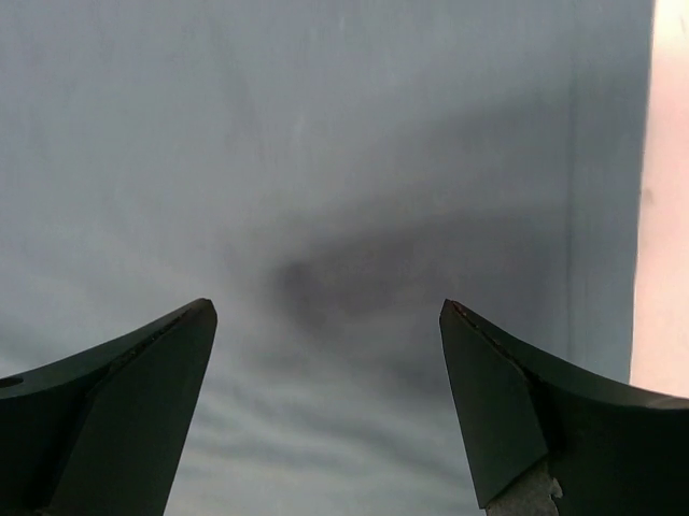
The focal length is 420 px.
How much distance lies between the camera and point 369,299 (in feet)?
0.614

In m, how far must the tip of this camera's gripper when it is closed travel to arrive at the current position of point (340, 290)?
0.040

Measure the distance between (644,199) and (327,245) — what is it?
12.1 cm

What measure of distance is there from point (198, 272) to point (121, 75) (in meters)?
0.089

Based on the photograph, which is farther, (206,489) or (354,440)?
(206,489)

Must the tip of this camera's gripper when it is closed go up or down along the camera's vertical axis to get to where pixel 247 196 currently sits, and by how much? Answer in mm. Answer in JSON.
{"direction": "up", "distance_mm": 46}

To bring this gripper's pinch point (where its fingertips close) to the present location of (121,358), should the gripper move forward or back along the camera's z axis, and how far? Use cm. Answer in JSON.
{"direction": "back", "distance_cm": 5.9}

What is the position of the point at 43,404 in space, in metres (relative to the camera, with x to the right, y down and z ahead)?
(-0.047, 0.022, 0.065)

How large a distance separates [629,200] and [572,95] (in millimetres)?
44

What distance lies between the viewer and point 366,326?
0.632ft

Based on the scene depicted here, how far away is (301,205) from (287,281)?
36mm

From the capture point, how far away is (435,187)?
0.164 m

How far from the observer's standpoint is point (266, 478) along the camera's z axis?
0.242 meters

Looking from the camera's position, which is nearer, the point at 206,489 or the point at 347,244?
the point at 347,244

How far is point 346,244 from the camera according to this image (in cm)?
18.0

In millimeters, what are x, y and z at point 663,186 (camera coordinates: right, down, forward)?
(114, -28, 149)

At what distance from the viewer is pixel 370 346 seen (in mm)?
196

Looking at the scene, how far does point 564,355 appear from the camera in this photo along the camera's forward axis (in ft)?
0.592

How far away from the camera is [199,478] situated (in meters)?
0.253

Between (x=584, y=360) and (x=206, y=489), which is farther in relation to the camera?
(x=206, y=489)

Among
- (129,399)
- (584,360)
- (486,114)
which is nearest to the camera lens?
(129,399)

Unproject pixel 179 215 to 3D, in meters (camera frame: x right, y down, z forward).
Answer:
(-0.074, -0.022, 0.189)

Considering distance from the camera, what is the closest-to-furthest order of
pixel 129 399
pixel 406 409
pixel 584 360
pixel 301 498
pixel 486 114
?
pixel 129 399 < pixel 486 114 < pixel 584 360 < pixel 406 409 < pixel 301 498

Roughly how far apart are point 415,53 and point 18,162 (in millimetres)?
184

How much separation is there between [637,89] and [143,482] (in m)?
0.188

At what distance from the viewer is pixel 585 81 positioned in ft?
0.465

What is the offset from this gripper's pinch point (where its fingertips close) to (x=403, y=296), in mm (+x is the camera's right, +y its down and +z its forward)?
(32, -3, 34)
